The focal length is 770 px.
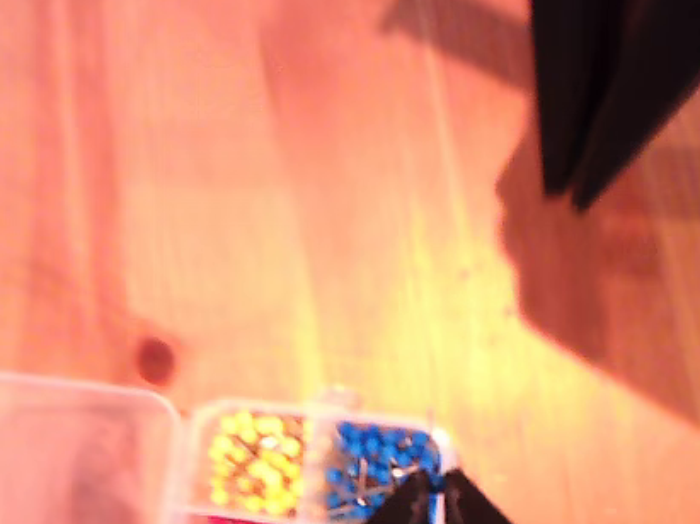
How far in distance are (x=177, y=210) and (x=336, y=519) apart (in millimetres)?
98

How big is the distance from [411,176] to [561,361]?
0.063 m

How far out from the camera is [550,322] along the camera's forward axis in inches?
7.27

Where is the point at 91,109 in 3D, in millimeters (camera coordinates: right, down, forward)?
(-75, -44, 239)

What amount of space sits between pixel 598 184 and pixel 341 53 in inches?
4.66

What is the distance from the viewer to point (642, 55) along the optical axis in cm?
10.2

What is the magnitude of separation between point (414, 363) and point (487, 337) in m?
0.019

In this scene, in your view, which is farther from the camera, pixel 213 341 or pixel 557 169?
pixel 213 341

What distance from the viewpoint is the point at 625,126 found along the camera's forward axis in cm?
11.0

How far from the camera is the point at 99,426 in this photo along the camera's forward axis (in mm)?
211

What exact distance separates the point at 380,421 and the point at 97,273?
0.096 metres

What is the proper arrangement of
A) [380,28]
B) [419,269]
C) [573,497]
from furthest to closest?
[380,28] > [419,269] > [573,497]

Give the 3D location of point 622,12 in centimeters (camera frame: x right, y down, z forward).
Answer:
(3.9, -3.5, 11.1)

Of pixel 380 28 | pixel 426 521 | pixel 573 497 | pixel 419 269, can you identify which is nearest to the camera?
pixel 426 521

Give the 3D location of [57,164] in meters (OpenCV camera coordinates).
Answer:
(-0.085, -0.028, 0.237)

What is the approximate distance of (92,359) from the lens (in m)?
0.217

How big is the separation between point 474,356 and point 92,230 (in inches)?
4.54

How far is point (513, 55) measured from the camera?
206mm

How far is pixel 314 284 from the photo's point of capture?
8.06 inches

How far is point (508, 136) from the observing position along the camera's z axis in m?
0.200

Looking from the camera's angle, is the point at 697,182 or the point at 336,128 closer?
the point at 697,182

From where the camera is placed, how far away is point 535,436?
17.8 centimetres

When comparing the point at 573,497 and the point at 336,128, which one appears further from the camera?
the point at 336,128
